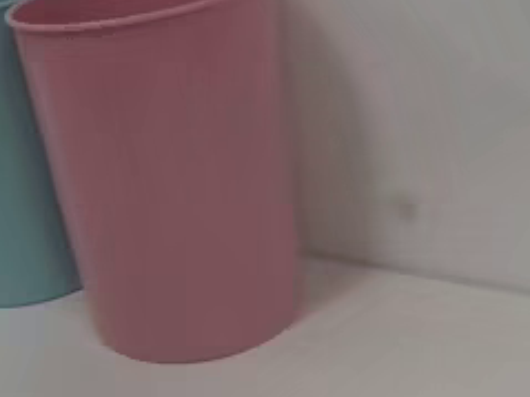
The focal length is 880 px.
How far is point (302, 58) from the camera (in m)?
0.582
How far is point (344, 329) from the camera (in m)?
0.561
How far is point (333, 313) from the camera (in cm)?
58.1
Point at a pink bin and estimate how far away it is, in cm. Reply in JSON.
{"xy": [162, 123], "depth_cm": 48.1}
